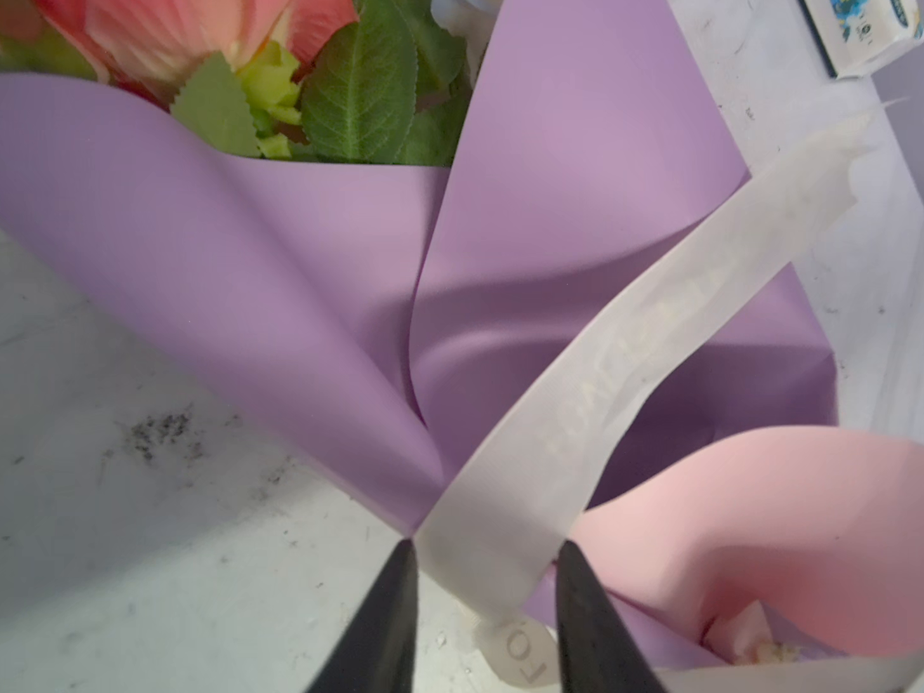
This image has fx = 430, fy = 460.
### Relative move from jaws to the bouquet near x=516, y=323?
A) 1.1 cm right / 2.0 cm up / 7.2 cm forward B) 1.1 cm right / 2.0 cm down / 7.2 cm forward
A)

### how to center the jaws on the cream gold-lettered ribbon near x=752, y=228? left or right, up or down, how much
A) 7.9 cm left / 5.4 cm down B) 7.9 cm right / 5.4 cm down C) 7.9 cm right / 5.4 cm up D) 7.9 cm left / 5.4 cm up
C)

### How far does the arm still need to advance before the fingertips are even with the cream gold-lettered ribbon near x=752, y=228?
A) 6.3 cm B) 12.3 cm C) 23.8 cm
A)

